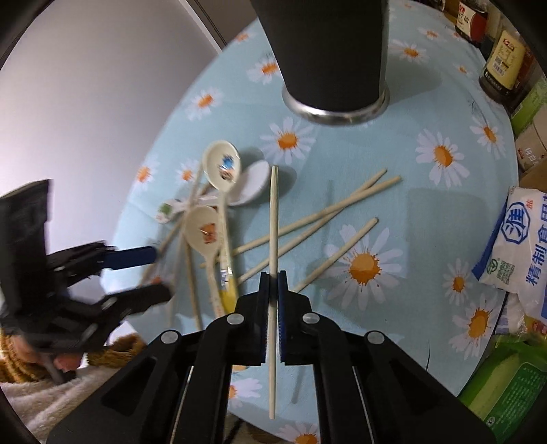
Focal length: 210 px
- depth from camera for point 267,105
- Roughly 0.207 metres.
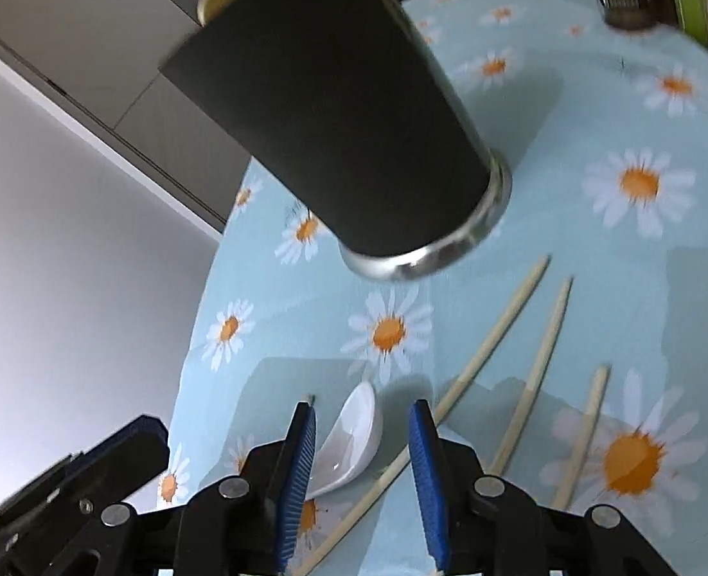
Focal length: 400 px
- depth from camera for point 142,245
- Roughly 1.423 metres.
